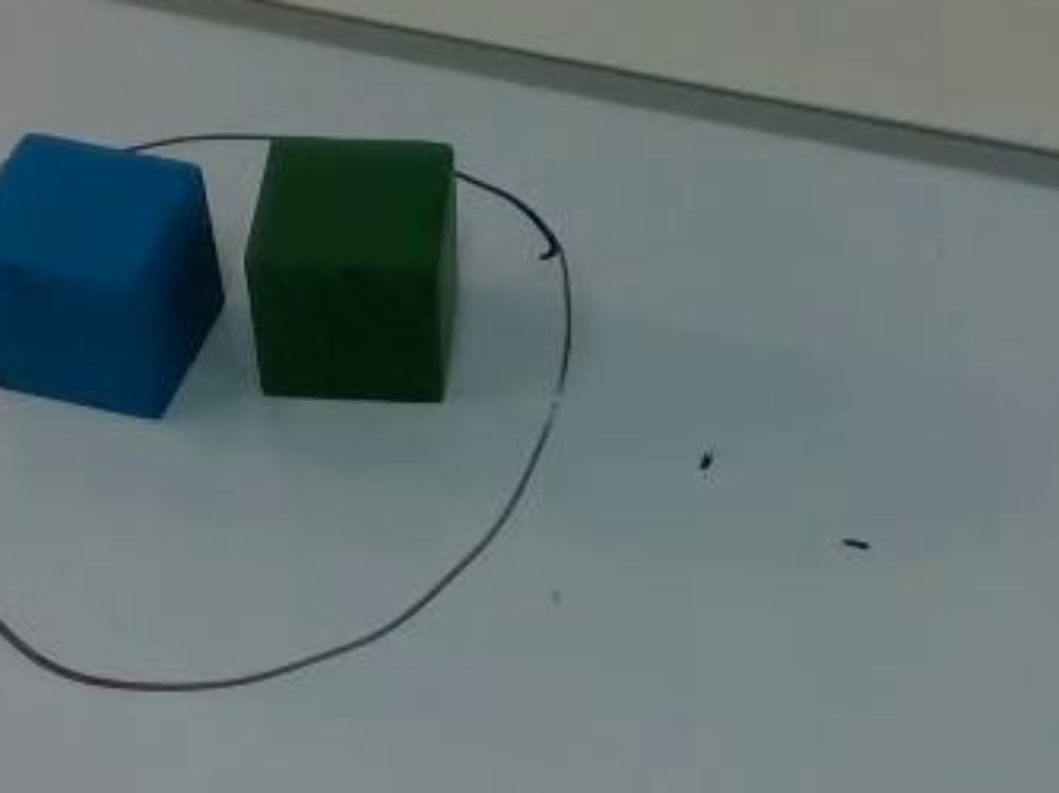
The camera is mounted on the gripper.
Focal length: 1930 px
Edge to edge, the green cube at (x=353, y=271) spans 5.2 centimetres.
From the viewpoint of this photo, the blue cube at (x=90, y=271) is 47.5 centimetres away.
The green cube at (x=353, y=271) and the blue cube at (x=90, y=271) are 6.4 centimetres apart.
